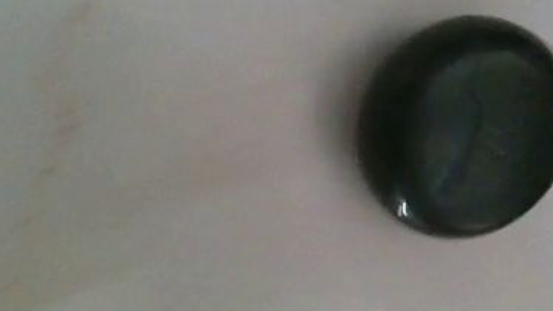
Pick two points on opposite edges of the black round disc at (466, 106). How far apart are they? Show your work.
Real span ≈ 4.5 cm
Edges: (466, 17), (466, 235)
Span in pixels = 235 − 17 = 218 px
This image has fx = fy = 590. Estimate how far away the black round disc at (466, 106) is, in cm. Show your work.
Distance = focal length × real span / span in pixels = 590 × 4.5 / 218 = 12.2 cm
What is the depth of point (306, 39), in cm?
12.3
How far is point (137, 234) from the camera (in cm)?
11.4
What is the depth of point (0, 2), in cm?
9.7
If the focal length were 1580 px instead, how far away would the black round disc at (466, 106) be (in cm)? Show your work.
Distance = focal length × real span / span in pixels = 1580 × 4.5 / 218 = 32.6 cm
